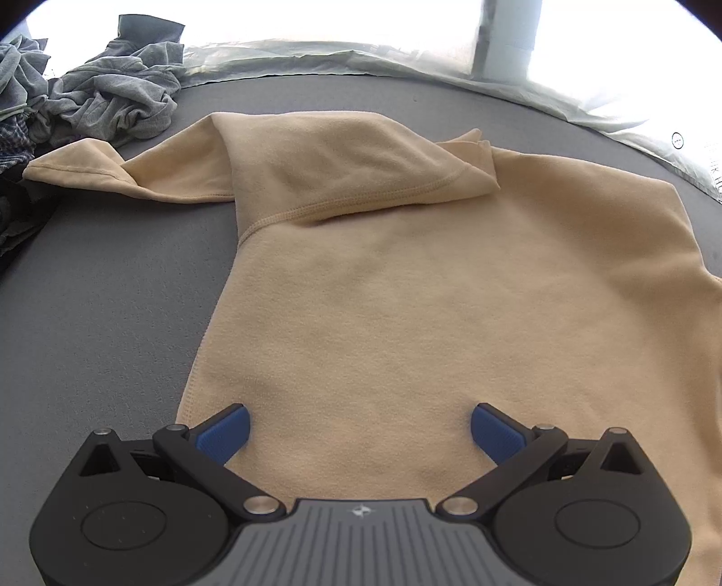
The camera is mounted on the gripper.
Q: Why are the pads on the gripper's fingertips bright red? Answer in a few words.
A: They're blue, not red.
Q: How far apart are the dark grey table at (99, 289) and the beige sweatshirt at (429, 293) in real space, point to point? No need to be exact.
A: It's about 223 mm.
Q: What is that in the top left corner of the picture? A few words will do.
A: A pile of crumpled grey fabric
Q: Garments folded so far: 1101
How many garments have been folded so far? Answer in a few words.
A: 1101 garments
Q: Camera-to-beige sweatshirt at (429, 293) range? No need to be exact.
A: I'd say 175 mm.
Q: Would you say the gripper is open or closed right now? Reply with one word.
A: Open
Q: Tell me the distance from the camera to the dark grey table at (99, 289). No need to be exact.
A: Around 188 mm.
